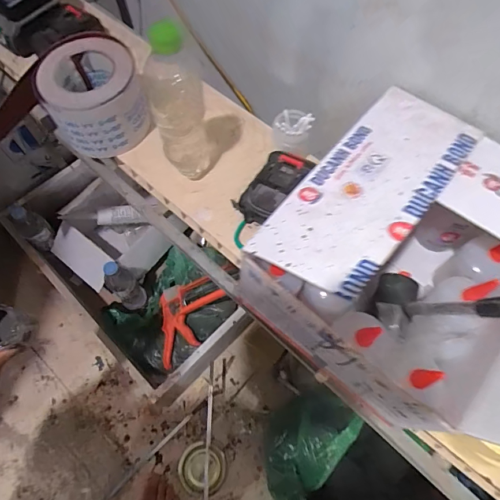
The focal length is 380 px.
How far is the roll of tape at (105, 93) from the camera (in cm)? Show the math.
Endpoints: (73, 35), (112, 157)
Real span ≈ 18.8 cm
Apparent span = √((112 − 73)² + (157 − 35)²) = 128 px
Depth = focal length × real span / apparent span = 380 × 18.8 / 128 = 55.8 cm
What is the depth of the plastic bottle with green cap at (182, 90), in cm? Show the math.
Endpoints: (158, 20), (197, 180)
Real span ≈ 20.7 cm
Apparent span = √((197 − 158)² + (180 − 20)²) = 165 px
Depth = focal length × real span / apparent span = 380 × 20.7 / 165 = 47.7 cm
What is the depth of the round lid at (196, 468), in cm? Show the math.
Endpoints: (199, 441), (199, 495)
Real span ≈ 11.2 cm
Apparent span = 495 − 441 = 54 px
Depth = focal length × real span / apparent span = 380 × 11.2 / 54 = 78.8 cm
